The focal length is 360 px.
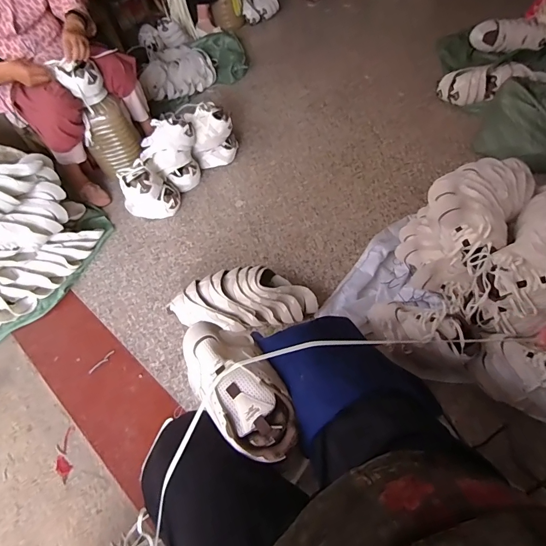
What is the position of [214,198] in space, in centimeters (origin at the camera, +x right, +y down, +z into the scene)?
(-22.6, -28.9, 139.3)

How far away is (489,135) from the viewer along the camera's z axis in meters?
1.243

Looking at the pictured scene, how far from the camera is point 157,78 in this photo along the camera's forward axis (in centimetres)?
164.4

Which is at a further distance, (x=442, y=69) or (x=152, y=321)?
(x=442, y=69)

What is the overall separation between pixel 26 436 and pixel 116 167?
3.143 feet

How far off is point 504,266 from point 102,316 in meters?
1.136

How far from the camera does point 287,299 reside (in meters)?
1.019

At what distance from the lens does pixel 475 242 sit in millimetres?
856

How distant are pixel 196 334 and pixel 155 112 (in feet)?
4.833

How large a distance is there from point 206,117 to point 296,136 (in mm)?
397

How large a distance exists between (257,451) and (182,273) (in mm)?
811

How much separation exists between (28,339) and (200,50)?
1564 millimetres

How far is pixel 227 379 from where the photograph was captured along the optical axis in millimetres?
538

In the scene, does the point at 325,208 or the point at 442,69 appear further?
the point at 442,69

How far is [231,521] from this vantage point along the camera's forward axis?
1.470 feet

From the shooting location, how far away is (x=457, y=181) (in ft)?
2.972

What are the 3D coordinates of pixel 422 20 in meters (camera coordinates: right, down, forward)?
(0.817, -1.379, 1.919)

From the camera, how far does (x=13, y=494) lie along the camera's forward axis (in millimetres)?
996

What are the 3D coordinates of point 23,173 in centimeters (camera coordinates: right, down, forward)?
(-74.8, -30.1, 109.3)

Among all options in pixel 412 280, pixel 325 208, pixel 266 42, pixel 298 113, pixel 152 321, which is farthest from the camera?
pixel 266 42

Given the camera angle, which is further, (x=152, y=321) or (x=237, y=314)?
(x=152, y=321)

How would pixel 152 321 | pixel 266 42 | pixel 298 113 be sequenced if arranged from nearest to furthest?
pixel 152 321 < pixel 298 113 < pixel 266 42

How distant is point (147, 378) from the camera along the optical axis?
1054 mm
